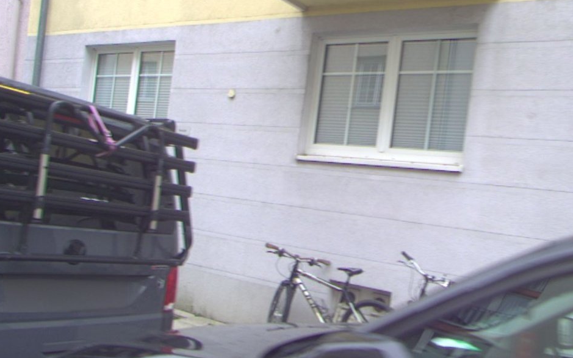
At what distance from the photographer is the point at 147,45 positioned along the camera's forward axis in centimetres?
841

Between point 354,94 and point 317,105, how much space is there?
0.48m

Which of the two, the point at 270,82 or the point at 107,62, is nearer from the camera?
the point at 270,82

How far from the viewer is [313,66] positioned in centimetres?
651

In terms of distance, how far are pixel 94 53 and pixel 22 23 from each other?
71.3 inches

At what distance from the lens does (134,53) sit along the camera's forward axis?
852 cm

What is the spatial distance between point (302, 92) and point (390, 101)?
1.02 meters

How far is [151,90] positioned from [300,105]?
106 inches

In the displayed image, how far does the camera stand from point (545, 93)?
4839mm

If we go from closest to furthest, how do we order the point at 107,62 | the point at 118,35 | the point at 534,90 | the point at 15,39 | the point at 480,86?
1. the point at 534,90
2. the point at 480,86
3. the point at 118,35
4. the point at 107,62
5. the point at 15,39

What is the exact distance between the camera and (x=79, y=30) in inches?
361

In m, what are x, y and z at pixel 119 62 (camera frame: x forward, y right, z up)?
(8.90, -2.24, 1.54)

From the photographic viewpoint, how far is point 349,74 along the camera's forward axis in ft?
20.8

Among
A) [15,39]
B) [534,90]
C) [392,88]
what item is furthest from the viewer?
[15,39]

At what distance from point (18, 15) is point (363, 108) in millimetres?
6539

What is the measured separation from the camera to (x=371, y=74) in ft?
20.2

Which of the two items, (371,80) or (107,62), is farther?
(107,62)

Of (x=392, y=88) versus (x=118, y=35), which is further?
(x=118, y=35)

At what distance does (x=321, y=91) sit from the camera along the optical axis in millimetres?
6530

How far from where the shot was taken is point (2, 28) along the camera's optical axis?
34.7ft

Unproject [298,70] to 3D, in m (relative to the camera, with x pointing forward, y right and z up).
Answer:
(6.57, 0.15, 1.11)

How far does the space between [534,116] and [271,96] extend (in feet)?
9.66

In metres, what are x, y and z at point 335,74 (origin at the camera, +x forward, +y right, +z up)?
(6.44, 0.54, 1.06)
